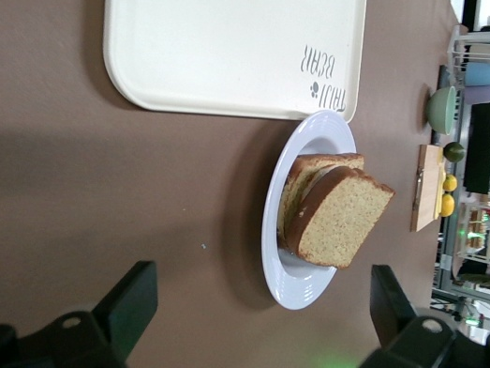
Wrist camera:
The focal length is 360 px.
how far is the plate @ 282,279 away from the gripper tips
20.9 centimeters

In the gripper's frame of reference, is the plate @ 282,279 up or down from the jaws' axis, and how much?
8.7 centimeters down

